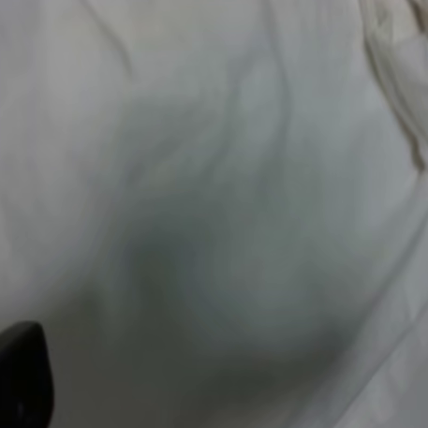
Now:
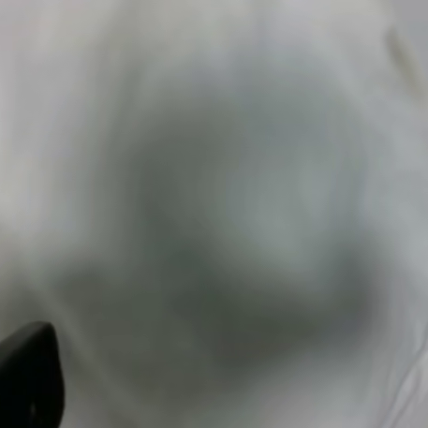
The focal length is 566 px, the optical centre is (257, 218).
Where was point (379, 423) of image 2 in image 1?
[403, 334]
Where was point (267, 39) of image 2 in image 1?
out of view
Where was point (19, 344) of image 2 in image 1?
on the gripper
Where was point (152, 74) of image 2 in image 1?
out of view
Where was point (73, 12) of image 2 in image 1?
out of view
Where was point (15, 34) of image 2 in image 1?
out of view
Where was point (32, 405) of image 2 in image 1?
on the gripper
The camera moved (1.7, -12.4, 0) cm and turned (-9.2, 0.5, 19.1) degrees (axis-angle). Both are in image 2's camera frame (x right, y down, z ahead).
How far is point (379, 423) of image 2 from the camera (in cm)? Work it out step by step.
Same point in image 1: (403, 334)
Lens distortion: small
Corrected for the turn = (403, 334) rotated by (9.2, -0.5, -19.1) degrees = (411, 191)
Parallax in y = 191 − 423 = -232 px
Pixels from centre = 191 − 218 = -27 px
Depth = (focal length × move down − pixels from centre × move ahead) ÷ parallax = (566 × (-12.4) − (-27) × 0) ÷ (-232) = (-7018.4 − 0) ÷ (-232) = -7018.4 ÷ (-232) = 30.3 cm
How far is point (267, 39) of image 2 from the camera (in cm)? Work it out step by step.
Same point in image 1: out of view, so can't triangulate
Depth ≈ 26.3 cm
